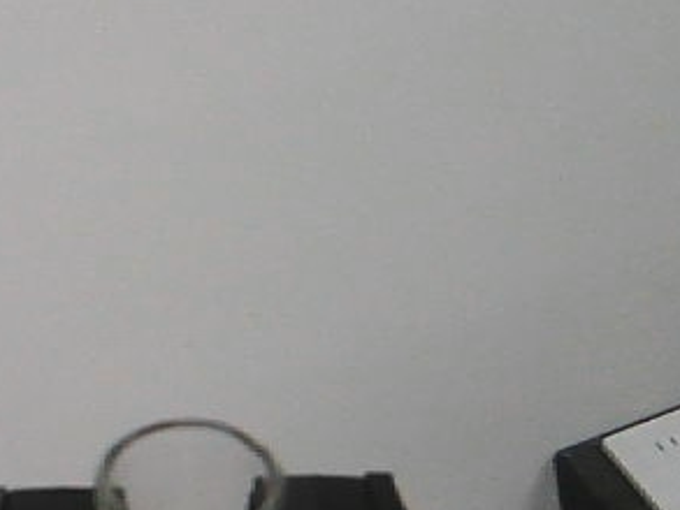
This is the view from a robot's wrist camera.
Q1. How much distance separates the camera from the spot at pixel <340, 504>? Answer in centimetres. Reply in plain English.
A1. I'd estimate 11.2 cm.

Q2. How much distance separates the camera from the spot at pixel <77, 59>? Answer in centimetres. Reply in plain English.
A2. I'd estimate 69.9 cm.

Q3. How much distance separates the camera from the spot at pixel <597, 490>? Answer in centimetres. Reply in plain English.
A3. I'd estimate 87.9 cm.

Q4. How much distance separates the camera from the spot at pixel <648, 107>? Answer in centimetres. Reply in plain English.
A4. I'd estimate 89.7 cm.

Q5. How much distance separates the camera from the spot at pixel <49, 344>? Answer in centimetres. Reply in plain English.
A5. I'd estimate 71.8 cm.

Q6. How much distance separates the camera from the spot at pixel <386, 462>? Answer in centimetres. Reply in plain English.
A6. I'd estimate 84.6 cm.

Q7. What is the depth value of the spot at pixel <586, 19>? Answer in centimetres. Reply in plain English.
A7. I'd estimate 86.1 cm.

